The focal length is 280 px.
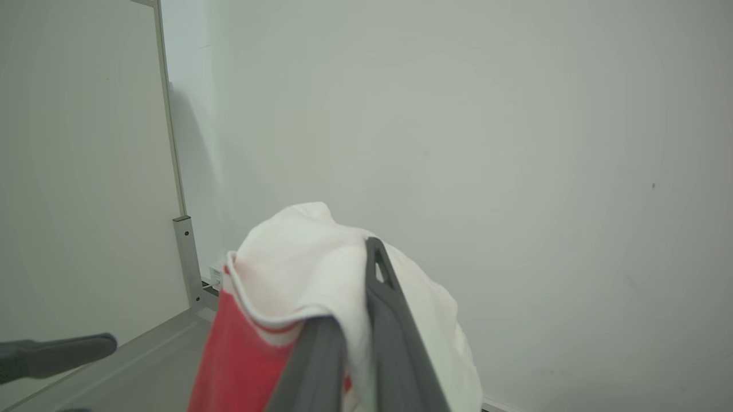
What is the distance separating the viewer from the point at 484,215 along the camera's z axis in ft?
1.50

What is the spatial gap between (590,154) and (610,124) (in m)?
0.04

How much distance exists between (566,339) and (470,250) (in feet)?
0.69

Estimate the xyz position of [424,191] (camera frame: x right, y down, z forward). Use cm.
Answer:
(10.3, -6.4, 48.9)

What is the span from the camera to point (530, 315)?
464 mm

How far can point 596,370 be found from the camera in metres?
0.44

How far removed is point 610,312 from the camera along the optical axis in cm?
40.8

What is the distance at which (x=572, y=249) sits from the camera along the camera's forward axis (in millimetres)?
412

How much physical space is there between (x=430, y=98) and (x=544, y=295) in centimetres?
37.0

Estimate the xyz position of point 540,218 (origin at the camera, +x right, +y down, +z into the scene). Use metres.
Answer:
(0.267, -0.016, 0.421)

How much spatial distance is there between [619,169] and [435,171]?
25.1cm

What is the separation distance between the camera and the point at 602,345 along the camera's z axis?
42.5 cm

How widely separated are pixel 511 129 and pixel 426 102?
137 mm

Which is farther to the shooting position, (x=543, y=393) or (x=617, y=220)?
(x=543, y=393)

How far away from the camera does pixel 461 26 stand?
1.305ft

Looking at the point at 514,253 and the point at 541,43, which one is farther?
the point at 514,253

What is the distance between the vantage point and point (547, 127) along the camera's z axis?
1.265 ft

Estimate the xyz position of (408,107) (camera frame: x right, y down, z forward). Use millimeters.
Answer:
(70, -203, 463)

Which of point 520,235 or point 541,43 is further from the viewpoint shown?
point 520,235

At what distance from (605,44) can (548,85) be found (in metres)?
0.07

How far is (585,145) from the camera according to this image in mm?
372
